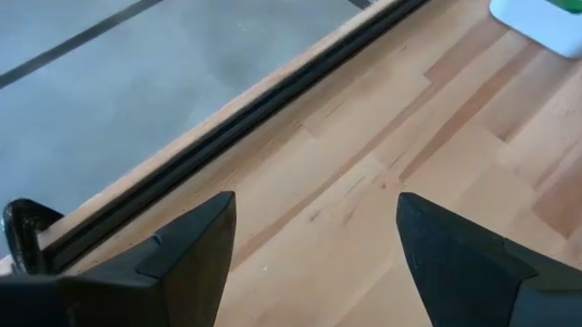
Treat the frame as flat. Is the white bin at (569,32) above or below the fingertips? above
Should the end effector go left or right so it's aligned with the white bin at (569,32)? right
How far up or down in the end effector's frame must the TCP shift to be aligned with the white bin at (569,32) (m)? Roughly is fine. up 0.05 meters
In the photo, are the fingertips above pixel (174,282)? yes
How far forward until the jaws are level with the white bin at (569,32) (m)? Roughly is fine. approximately 0.31 meters
